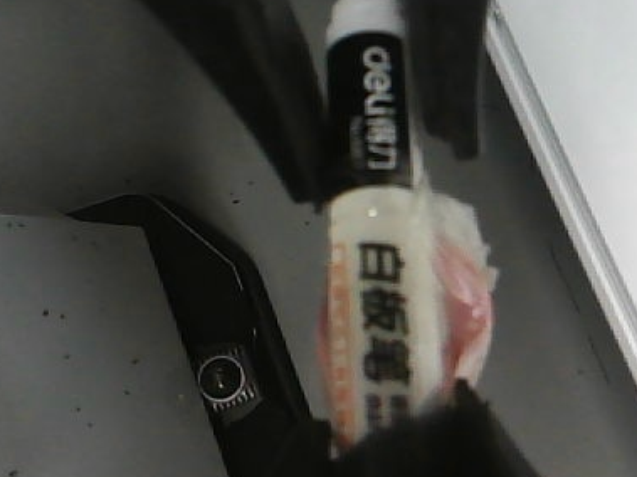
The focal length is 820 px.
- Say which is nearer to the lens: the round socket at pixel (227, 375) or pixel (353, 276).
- Pixel (353, 276).
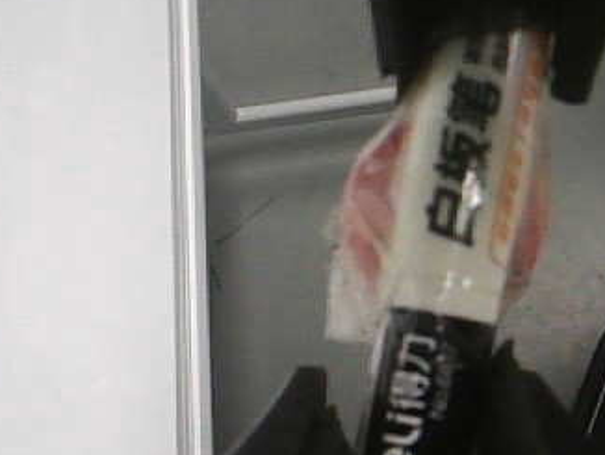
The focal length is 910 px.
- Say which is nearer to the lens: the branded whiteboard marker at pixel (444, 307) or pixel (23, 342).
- The branded whiteboard marker at pixel (444, 307).
